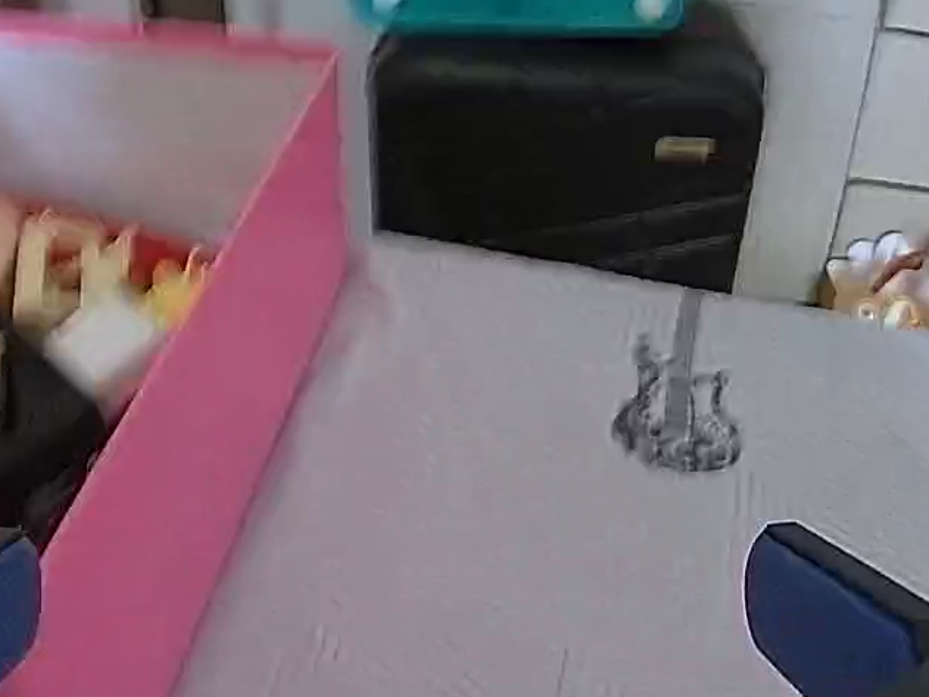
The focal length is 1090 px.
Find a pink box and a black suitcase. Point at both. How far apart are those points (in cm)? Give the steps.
Pink box: at (177, 130), depth ≈ 46.4 cm
Black suitcase: at (610, 156), depth ≈ 95.2 cm
Offset across the image ≈ 29.3 cm
Depth offset = 95.2 − 46.4 = 48.8 cm
Total distance = √(offset across the image² + depth offset²) = √(29.3² + 48.8²) = 56.9 cm
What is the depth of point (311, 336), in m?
0.43
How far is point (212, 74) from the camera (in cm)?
44.5
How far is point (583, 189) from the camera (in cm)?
97.4
